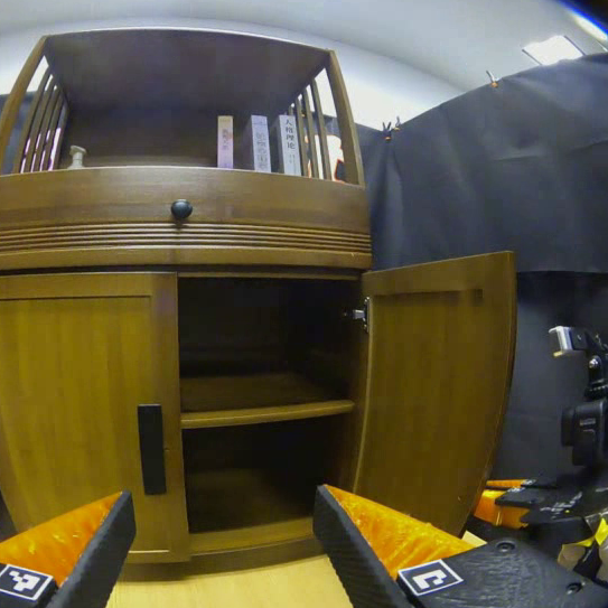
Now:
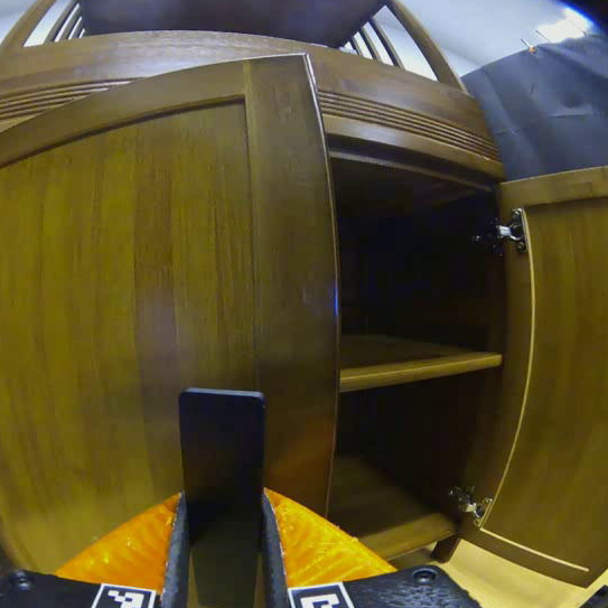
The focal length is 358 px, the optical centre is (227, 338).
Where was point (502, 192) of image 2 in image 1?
[362, 280]
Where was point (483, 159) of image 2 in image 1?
[349, 255]
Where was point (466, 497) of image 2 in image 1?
hidden
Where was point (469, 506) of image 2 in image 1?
hidden
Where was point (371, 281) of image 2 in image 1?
[288, 328]
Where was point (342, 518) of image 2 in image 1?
[251, 511]
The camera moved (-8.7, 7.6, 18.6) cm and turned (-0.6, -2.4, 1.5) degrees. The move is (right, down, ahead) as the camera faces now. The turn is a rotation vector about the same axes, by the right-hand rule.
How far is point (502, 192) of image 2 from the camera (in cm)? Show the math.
In image 1: (362, 280)
Lens distortion: too large to triangulate
Depth by eye ≈ 26.8 cm
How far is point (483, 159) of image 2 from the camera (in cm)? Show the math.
In image 1: (349, 255)
Lens distortion: too large to triangulate
Depth by eye ≈ 26.2 cm
